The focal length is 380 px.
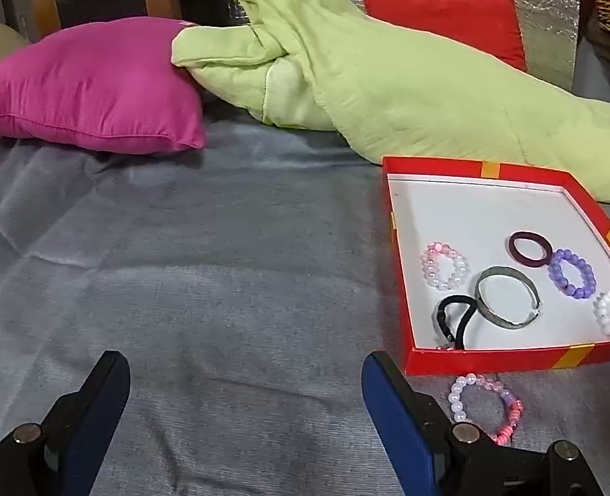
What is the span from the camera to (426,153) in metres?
0.453

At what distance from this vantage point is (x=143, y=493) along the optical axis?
0.177 m

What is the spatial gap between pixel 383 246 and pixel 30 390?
33.4 centimetres

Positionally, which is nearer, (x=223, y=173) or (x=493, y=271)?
(x=493, y=271)

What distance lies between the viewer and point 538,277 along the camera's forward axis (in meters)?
0.306

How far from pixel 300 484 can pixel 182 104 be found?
0.452m

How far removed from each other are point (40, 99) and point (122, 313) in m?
0.346

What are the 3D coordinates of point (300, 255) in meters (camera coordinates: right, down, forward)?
(-0.004, 0.007, 0.347)

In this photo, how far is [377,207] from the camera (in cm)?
41.0

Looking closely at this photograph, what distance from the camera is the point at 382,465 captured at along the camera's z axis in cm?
19.5

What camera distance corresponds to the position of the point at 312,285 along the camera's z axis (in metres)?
0.317

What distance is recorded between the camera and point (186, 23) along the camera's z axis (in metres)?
0.590

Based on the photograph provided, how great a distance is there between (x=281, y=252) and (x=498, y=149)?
0.312m

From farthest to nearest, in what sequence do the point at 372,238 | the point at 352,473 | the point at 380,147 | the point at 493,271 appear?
the point at 380,147, the point at 372,238, the point at 493,271, the point at 352,473

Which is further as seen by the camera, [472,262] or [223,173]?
[223,173]

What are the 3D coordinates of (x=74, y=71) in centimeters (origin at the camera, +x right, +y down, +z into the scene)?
(-30.9, -25.0, 41.7)

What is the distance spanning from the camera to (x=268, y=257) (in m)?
0.347

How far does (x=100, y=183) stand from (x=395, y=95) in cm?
41.8

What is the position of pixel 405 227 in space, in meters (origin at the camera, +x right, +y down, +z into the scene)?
(0.102, -0.021, 0.374)

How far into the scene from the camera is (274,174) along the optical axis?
49.4cm

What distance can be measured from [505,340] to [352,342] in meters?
0.122

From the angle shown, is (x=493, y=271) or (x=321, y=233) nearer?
(x=493, y=271)

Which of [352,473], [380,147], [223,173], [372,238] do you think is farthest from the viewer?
[223,173]
